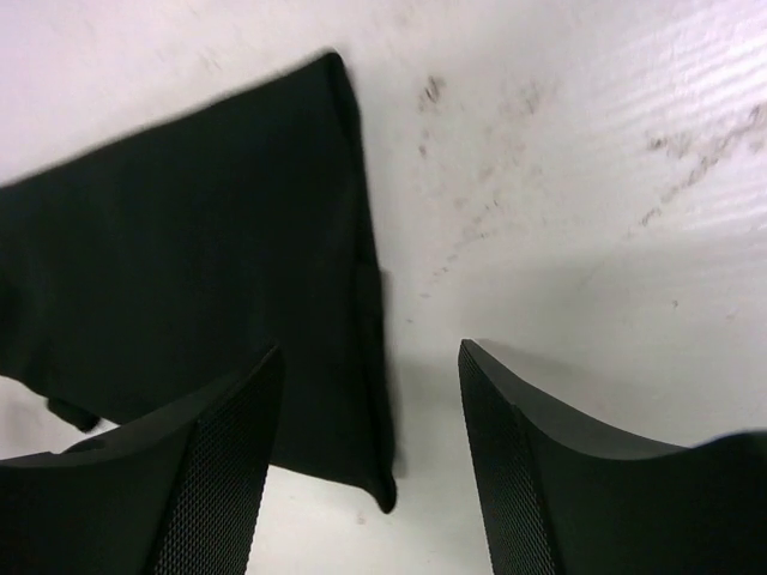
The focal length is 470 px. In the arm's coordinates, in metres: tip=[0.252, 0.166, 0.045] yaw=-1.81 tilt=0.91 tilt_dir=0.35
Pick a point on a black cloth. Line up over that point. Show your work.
Black cloth: at (209, 236)
Going straight down, the gripper lands at: (416, 335)
Offset right in the image ≈ -0.104 m
Offset up in the image ≈ 0.035 m
Image right, in the arm's axes = (cos(yaw), sin(yaw)) = (cos(-1.81), sin(-1.81)) = (-0.237, -0.972)
Image up, in the arm's axes = (-sin(yaw), cos(yaw)) = (0.972, -0.237)
Move = offset right × image right + offset up × image up = -0.104 × (-0.237, -0.972) + 0.035 × (0.972, -0.237) = (0.059, 0.093) m
Goal = tip + move = (0.252, 0.166) + (0.059, 0.093) = (0.311, 0.259) m
Distance to move = √(0.059² + 0.093²) = 0.110 m
Lined up before the move (within 0.02 m)? 0.110 ≥ 0.02, so no
